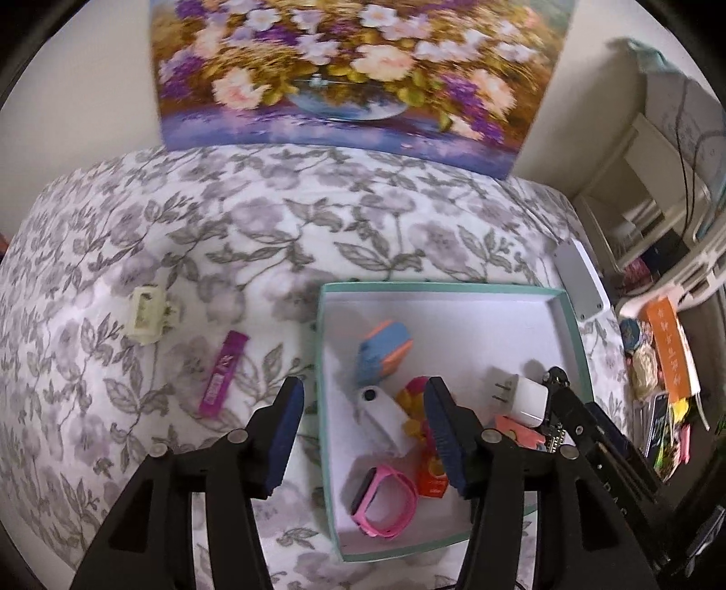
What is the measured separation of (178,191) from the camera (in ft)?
0.98

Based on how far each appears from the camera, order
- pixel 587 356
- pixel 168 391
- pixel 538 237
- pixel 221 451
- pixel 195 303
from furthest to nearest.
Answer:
pixel 538 237 → pixel 587 356 → pixel 195 303 → pixel 168 391 → pixel 221 451

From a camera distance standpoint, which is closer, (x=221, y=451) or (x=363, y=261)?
(x=221, y=451)

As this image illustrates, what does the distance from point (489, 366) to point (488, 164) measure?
1.075ft

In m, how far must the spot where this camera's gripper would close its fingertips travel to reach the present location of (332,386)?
0.10

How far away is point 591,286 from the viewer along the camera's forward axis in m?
0.28

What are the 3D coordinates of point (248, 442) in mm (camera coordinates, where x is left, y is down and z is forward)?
(31, 36, 67)

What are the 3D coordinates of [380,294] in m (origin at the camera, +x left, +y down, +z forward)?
(-0.017, -0.016, 0.256)

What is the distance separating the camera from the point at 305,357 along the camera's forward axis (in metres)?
0.24

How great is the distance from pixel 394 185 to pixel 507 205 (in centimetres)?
18.4

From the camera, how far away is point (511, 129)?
1.032ft

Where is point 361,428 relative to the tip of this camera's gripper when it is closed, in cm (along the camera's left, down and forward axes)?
(0.0, 6.1, 8.6)

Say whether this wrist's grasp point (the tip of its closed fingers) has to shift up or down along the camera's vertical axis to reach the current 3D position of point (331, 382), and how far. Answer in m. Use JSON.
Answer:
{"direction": "down", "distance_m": 0.025}

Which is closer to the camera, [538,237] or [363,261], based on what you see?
[363,261]

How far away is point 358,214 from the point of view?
0.31 meters

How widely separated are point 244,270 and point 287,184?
0.434ft

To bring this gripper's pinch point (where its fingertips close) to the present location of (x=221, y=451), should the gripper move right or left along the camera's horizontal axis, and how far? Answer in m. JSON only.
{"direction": "left", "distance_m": 0.037}

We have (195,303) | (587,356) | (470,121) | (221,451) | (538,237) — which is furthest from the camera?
(538,237)

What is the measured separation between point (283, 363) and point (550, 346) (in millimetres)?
295

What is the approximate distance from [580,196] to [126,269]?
0.84 metres

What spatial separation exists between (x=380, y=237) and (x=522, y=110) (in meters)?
0.31

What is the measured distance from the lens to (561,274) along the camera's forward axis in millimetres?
326

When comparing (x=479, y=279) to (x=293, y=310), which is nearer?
(x=293, y=310)

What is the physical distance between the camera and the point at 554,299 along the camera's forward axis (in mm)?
294

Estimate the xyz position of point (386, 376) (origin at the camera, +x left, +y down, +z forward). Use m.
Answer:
(-0.021, 0.055, 0.229)

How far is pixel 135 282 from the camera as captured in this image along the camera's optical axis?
0.781ft

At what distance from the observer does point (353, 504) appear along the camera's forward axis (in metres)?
0.18
